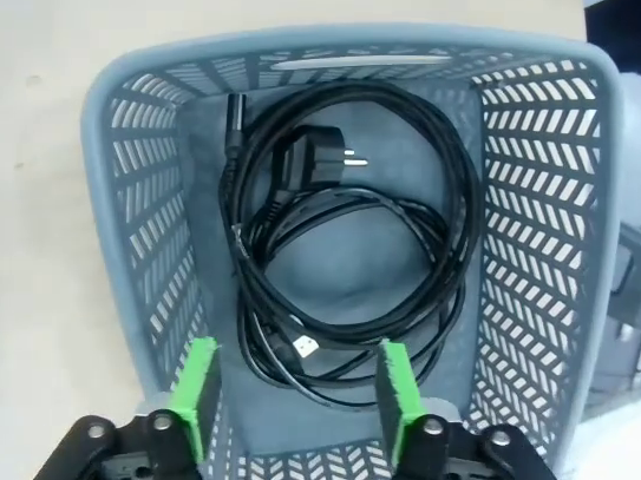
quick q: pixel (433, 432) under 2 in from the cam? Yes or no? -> no
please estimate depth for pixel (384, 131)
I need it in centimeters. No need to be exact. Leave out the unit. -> 27
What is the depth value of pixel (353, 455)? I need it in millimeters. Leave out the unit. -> 320
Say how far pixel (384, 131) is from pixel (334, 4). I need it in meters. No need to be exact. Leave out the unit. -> 0.09
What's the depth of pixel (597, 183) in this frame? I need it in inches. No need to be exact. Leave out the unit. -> 7
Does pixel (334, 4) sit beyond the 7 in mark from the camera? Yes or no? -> yes
